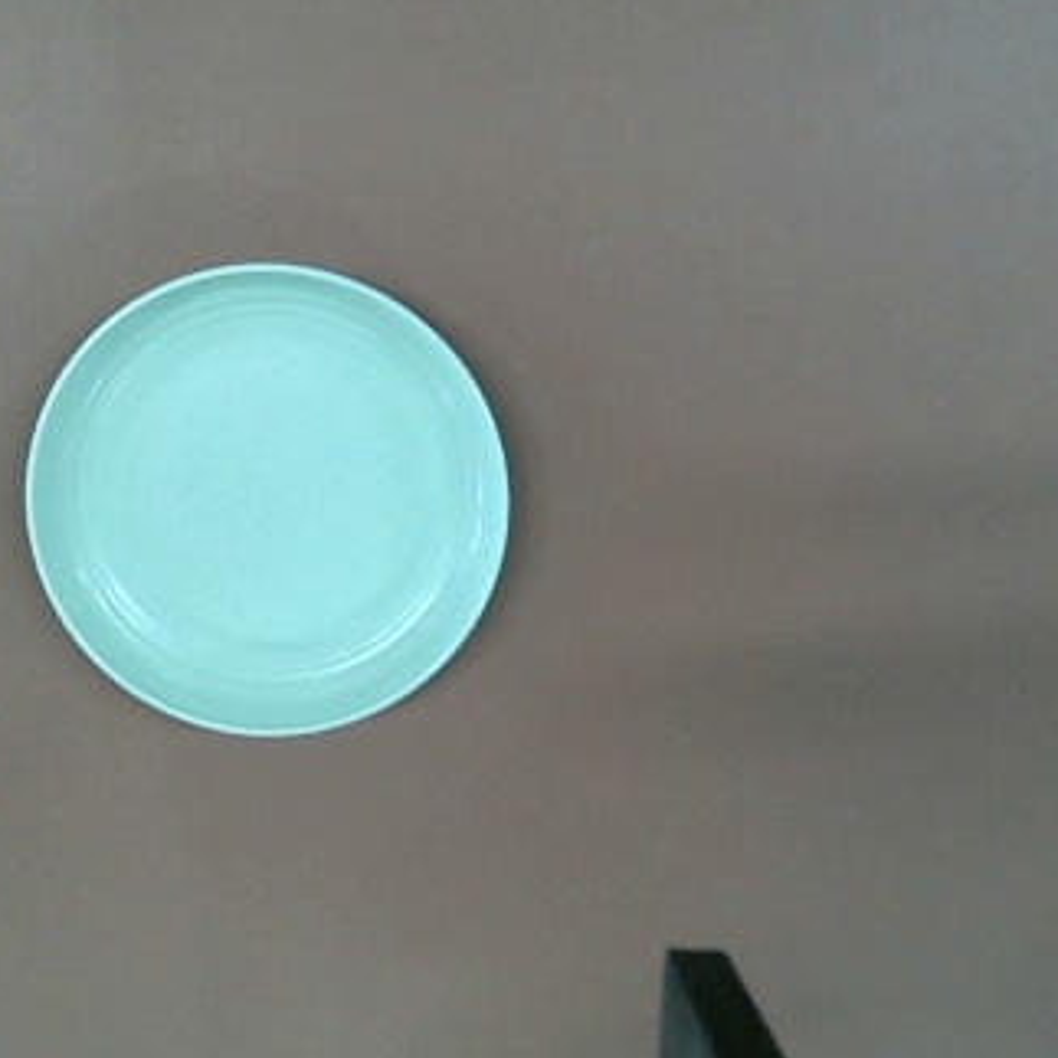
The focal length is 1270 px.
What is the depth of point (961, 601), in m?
0.552
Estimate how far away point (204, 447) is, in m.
0.538
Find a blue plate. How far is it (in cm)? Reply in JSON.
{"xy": [263, 460], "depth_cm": 53.9}
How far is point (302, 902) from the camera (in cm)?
58.7
